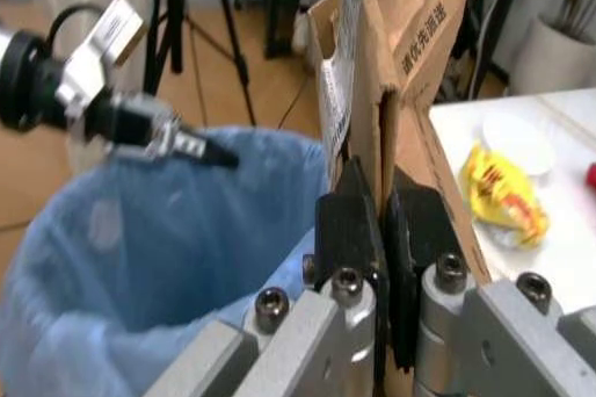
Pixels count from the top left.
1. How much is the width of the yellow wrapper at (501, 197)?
~0.063 meters.
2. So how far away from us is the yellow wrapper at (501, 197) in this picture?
~0.388 meters.
